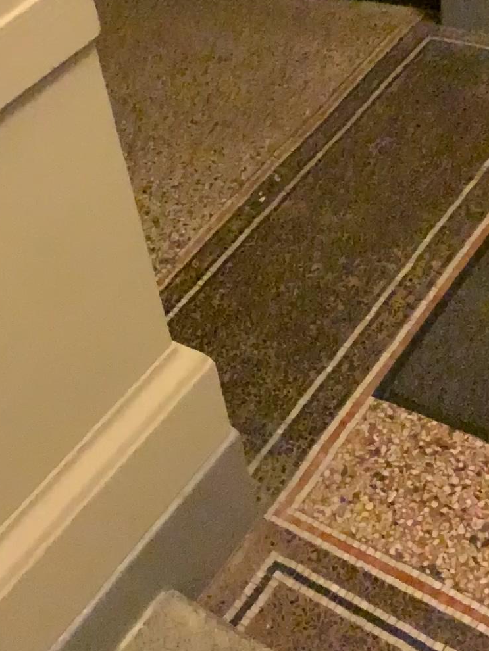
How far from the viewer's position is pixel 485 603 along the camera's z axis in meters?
2.04

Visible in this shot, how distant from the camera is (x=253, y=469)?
2.29 meters

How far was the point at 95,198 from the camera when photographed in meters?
1.57

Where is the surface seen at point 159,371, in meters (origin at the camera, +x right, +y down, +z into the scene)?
(-0.15, 0.08, 1.84)

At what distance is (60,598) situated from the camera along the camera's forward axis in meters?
1.78

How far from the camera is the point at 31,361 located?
1576 millimetres

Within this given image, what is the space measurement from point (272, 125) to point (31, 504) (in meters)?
1.90

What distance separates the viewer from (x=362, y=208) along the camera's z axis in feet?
9.62

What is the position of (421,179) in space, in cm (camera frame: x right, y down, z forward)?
(50, -41, 299)

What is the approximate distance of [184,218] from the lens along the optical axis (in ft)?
9.83

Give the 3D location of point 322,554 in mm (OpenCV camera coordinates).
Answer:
(153, 455, 2162)

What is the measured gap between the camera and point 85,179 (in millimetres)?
1540

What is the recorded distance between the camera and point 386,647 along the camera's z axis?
2.00 m
